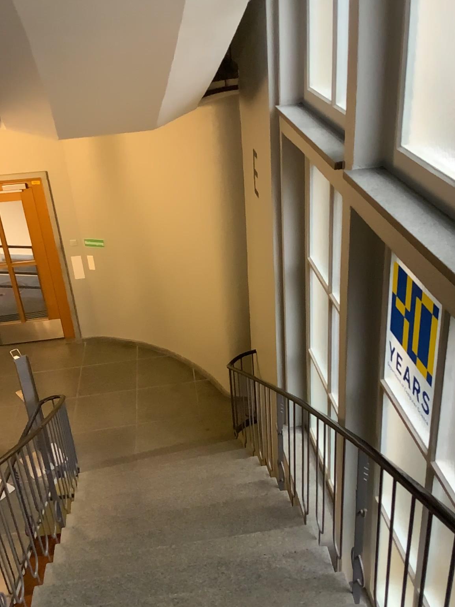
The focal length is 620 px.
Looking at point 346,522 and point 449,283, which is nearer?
point 449,283

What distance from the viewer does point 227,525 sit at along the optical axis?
4.08 metres

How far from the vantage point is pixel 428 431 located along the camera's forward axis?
9.01ft

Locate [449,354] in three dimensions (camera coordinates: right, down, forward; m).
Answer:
(0.88, 0.20, 2.47)

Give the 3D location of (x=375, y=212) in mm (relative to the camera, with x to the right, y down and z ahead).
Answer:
(610, -376, 2557)

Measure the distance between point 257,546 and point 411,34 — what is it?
2.85 metres

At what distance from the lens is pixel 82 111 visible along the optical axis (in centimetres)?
431

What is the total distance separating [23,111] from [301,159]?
1.96 m

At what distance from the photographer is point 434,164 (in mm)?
2415

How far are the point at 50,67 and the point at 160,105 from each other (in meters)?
1.17

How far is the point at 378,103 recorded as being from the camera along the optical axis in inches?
110

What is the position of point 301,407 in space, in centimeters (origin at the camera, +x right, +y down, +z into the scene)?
(49, 68, 411)

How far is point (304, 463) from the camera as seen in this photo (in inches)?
158

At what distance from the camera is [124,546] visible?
3874 mm

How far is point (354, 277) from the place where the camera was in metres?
3.27

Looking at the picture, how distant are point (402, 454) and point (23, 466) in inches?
80.4

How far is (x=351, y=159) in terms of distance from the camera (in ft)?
9.54

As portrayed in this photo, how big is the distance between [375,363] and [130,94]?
7.59 feet

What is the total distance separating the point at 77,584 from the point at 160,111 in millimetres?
3162
